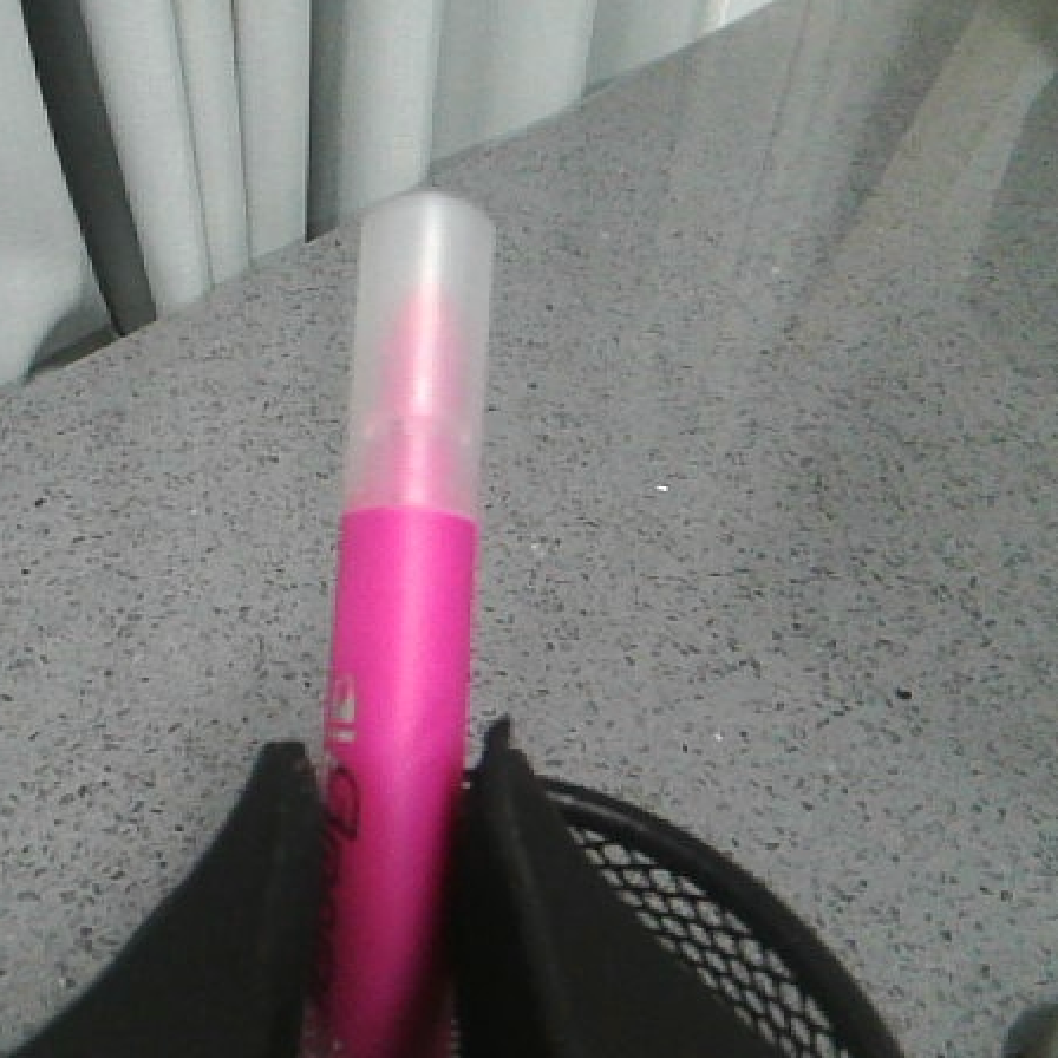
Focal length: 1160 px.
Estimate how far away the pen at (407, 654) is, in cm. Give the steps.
True span ≈ 1.4 cm
Endpoints: (332, 650), (471, 658)
Span in pixels = √((471 − 332)² + (658 − 650)²) = 139 px
Distance from the camera = focal length × true span / span in pixels = 1160 × 1.4 / 139 = 11.7 cm
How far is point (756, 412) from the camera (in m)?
0.375
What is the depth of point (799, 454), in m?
0.359
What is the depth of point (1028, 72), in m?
0.607
